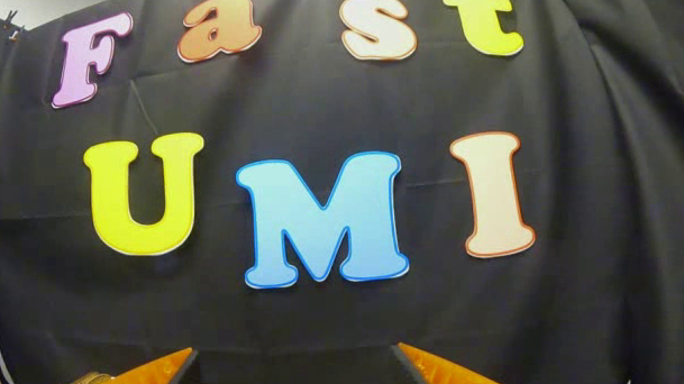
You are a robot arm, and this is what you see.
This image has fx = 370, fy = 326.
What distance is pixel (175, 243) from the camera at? 767 mm.
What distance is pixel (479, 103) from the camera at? 854 mm.
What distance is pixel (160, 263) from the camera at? 771 mm.
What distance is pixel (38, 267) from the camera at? 700 mm.
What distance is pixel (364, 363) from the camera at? 745 mm.
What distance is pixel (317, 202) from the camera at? 801 mm.
